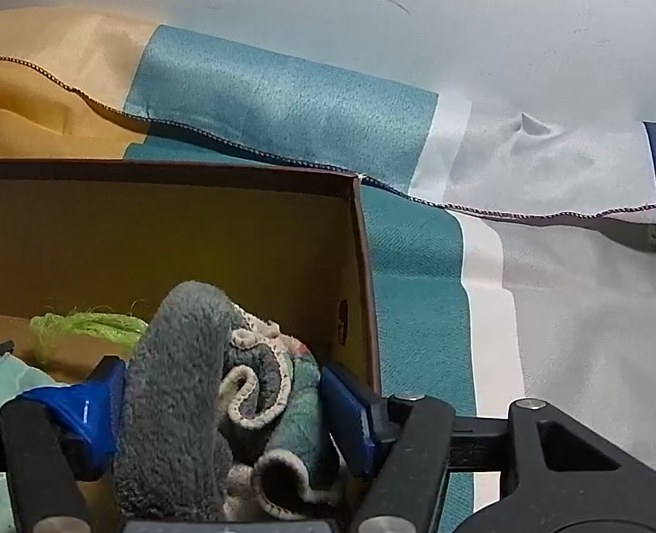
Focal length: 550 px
depth reading for the spot at x=41, y=10 (centimeters) = 40.6
straight-line distance the spot at x=551, y=14 to the spot at x=271, y=196 (centimeters) = 30.3
d(the spot at x=41, y=10, the spot at x=467, y=316) (centimeters) = 42.9
the spot at x=467, y=316 depth (from camera) (centimeters) = 31.9
real distance the spot at x=32, y=431 to the spot at x=417, y=223 (centimeters) = 31.5
